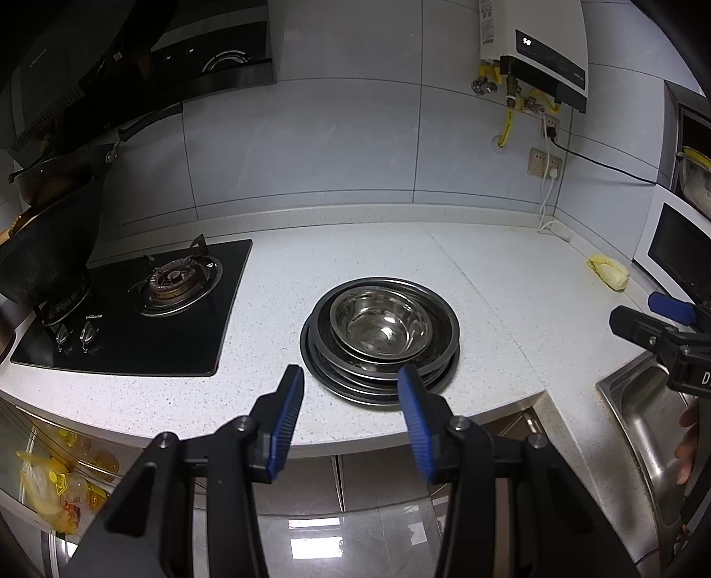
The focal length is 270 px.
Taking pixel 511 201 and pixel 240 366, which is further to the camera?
pixel 511 201

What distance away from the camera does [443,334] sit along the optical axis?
1.013 ft

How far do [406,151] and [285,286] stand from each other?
44.3cm

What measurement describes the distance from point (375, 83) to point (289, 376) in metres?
0.648

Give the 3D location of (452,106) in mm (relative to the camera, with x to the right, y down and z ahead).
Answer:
(249, -479, 526)

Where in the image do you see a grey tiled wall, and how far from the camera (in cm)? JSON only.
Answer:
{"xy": [338, 147], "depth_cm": 57.0}

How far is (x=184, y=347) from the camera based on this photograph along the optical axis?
33.3cm

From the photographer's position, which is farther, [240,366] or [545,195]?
[545,195]

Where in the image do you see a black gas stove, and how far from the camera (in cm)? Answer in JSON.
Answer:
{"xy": [138, 311], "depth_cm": 38.3}

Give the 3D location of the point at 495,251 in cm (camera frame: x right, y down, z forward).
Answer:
(34.4, -11.4, 58.8)

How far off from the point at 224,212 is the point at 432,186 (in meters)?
0.548

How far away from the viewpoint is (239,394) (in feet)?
0.944

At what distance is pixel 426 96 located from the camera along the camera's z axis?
0.508 m

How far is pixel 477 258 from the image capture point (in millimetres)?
554

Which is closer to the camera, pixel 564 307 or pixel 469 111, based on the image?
pixel 564 307

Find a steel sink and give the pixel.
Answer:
(645, 414)

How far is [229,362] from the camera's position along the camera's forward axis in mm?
324

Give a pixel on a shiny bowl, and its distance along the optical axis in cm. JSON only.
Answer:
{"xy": [382, 323], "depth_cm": 36.6}

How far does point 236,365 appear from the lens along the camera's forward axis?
0.322 meters

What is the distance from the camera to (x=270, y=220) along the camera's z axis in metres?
0.641

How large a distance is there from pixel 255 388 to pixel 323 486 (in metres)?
0.290
